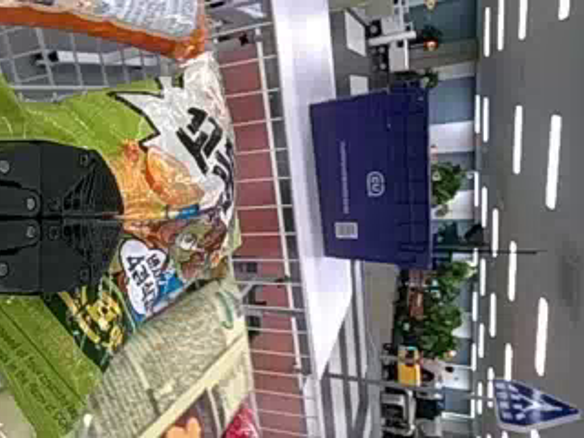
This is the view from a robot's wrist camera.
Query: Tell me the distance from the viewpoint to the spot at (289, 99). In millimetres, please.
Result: 1043 millimetres.
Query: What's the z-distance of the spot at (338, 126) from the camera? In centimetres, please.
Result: 116.7 centimetres.
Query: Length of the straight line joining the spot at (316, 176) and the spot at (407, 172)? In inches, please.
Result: 10.6 inches.
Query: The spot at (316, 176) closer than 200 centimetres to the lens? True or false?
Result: True.
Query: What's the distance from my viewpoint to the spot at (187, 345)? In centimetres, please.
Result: 28.1 centimetres.
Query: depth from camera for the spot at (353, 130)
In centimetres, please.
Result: 115.3 centimetres.
